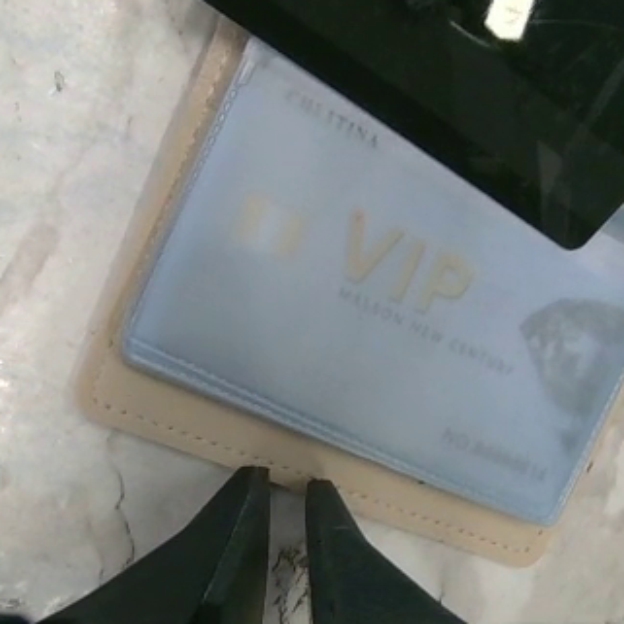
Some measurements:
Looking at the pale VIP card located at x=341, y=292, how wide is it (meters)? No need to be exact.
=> 0.05 meters
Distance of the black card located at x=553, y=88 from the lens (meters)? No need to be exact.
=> 0.13 meters
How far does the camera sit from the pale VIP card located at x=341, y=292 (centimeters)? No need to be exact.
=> 14 centimeters
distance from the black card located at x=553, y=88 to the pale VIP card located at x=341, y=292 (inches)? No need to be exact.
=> 2 inches
